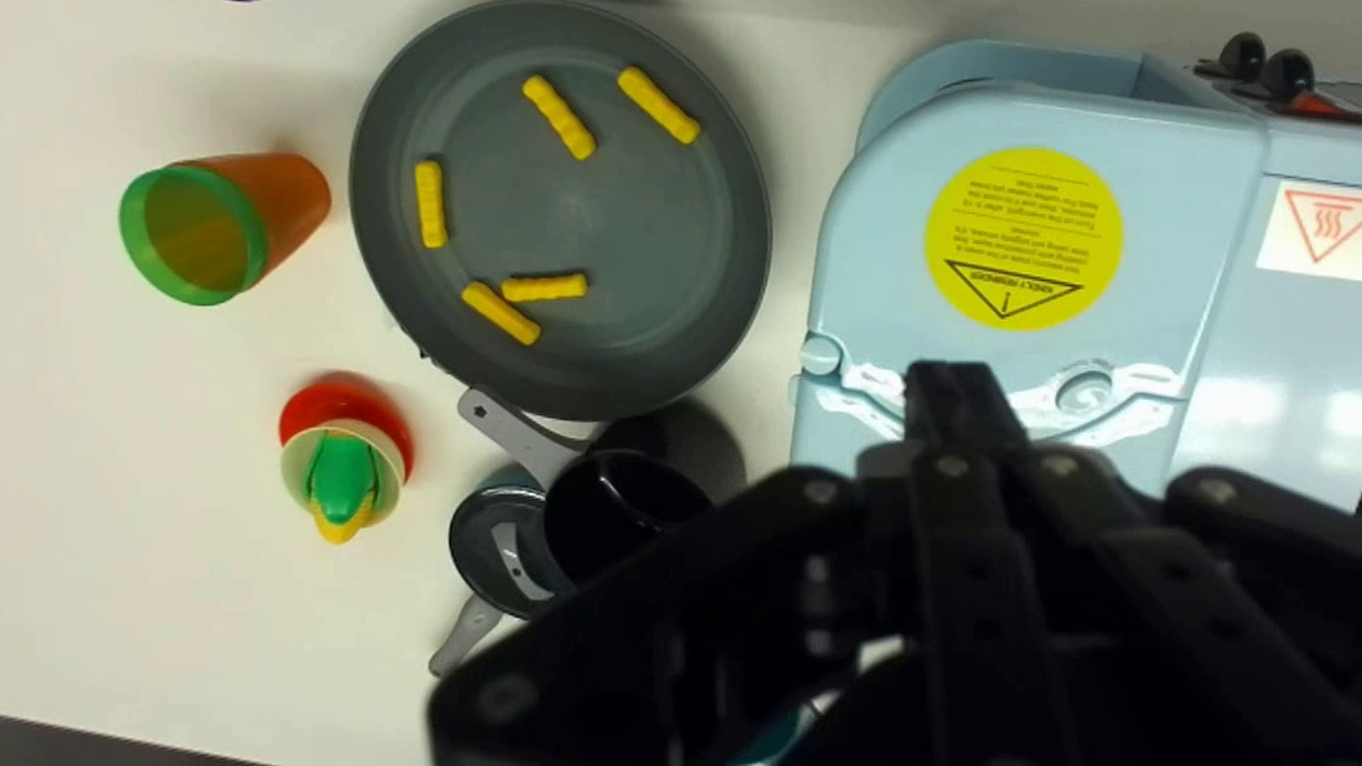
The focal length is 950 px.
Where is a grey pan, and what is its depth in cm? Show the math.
Position in the image: (561, 213)
Edges: (352, 210), (769, 210)
Size in pixels = 769 - 352 = 417 px
Physical size ≈ 25.5 cm
Distance = focal length * physical size / size in pixels = 950 * 25.5 / 417 = 58.1 cm
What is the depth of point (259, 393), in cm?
67.2
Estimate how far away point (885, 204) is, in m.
0.33
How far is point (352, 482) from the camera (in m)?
0.62
